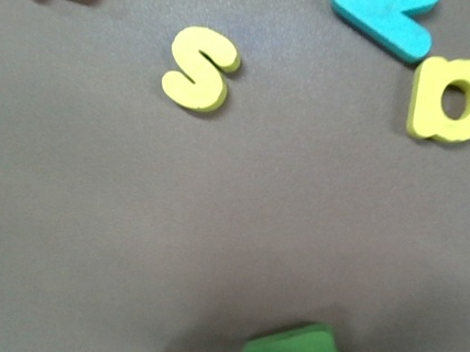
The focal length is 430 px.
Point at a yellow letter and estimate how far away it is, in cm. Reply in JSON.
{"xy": [437, 74], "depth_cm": 12.9}
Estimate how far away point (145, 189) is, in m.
0.145
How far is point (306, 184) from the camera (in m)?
0.142
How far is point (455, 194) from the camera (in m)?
0.140
